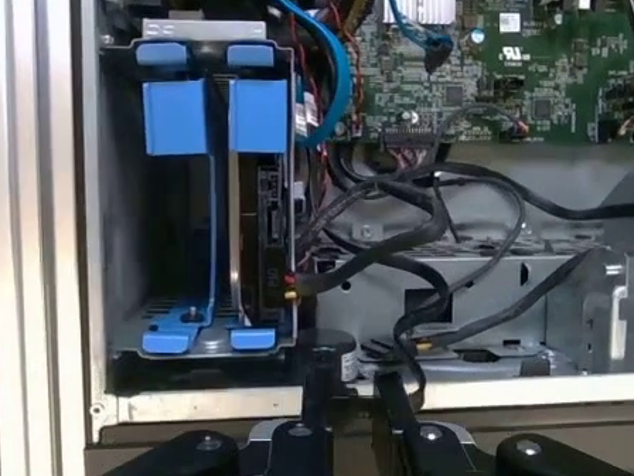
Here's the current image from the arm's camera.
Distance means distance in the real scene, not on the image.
I'm wondering how far point (415, 335) is from point (2, 393). Reply in plain English.
A string stretched from point (2, 393) to point (415, 335) would measure 0.261 m.

How much distance separates the camera from the disk seen at (268, 233)? Reply in plain English.
The disk seen at (268, 233) has a depth from the camera of 0.211 m.

Check whether the distance from the camera to point (2, 393) is below 0.2 m.
No

